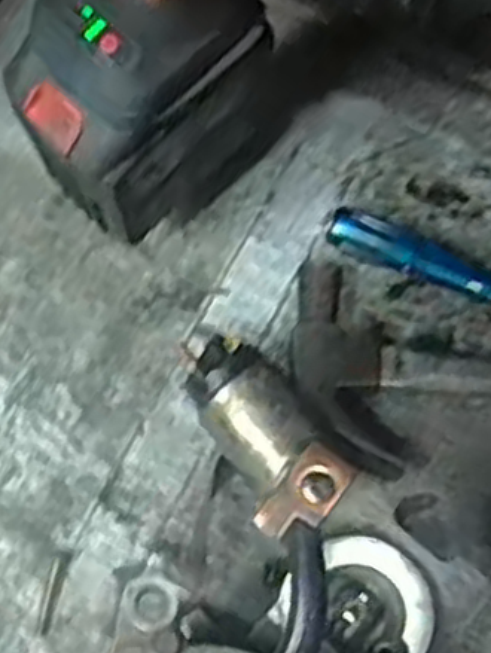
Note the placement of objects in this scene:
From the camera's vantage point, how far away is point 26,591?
555 mm

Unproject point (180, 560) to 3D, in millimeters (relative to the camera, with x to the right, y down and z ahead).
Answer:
(-37, 132, 560)

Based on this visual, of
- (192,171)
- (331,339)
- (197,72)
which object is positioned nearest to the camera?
(197,72)

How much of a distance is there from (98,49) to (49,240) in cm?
24.1

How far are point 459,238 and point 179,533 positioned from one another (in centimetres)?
26.3

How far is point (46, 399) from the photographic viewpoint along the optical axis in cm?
59.9

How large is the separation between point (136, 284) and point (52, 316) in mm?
56

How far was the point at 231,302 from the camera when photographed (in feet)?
2.089

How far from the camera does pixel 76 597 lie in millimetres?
555

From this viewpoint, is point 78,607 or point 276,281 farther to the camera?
point 276,281

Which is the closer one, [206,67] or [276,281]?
[206,67]

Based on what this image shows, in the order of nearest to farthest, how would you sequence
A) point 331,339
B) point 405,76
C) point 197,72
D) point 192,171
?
point 197,72 → point 192,171 → point 331,339 → point 405,76

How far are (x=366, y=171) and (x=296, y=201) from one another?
2.11 inches

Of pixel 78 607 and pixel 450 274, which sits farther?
pixel 450 274

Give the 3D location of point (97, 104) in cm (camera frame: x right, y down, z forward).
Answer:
(-6.3, -9.4, 43.4)

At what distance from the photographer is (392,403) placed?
0.604 meters

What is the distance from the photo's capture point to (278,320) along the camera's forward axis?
0.632m

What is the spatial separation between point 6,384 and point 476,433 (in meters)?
0.283

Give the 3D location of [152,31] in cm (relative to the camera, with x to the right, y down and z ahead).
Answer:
(-3.9, -12.1, 42.5)

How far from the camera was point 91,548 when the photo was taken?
56.7 centimetres

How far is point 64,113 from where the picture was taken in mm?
447

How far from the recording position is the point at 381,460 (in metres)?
0.569

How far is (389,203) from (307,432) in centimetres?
18.6
